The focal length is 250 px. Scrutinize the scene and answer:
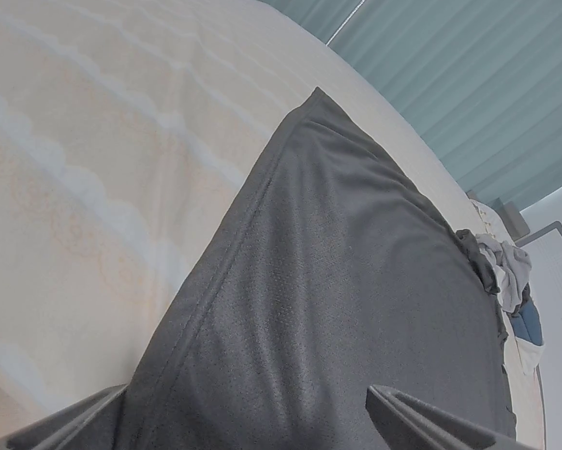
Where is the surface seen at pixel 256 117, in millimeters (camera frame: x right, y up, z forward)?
(-20, 98, 225)

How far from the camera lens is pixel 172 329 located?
0.088 metres

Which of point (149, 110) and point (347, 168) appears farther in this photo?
point (347, 168)

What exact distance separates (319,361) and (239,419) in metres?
0.052

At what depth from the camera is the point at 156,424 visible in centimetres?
6.7

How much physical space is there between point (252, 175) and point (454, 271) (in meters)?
0.358

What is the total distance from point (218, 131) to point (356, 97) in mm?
545

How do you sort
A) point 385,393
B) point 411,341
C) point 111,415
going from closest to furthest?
point 111,415
point 385,393
point 411,341

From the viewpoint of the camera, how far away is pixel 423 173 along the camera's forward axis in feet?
1.976

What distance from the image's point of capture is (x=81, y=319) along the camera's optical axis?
0.231 ft

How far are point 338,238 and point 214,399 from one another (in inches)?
5.41

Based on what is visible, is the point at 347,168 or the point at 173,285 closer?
the point at 173,285

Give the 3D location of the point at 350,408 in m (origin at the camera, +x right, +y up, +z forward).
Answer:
(0.042, -0.099, 0.115)

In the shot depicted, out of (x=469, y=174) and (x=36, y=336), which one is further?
(x=469, y=174)

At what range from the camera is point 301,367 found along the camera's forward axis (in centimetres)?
11.2

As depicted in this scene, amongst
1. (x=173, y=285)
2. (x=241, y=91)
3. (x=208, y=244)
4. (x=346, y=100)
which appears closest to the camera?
(x=173, y=285)

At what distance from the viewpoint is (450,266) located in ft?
1.141

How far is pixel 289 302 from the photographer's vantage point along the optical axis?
0.420ft

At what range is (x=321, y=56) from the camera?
71.5 centimetres

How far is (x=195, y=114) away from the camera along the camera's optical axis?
0.175m

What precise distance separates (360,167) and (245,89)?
15.2 centimetres

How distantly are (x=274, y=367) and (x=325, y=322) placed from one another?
4.3 centimetres

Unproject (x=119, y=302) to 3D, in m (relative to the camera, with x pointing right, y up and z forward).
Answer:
(-0.062, -0.028, 0.082)
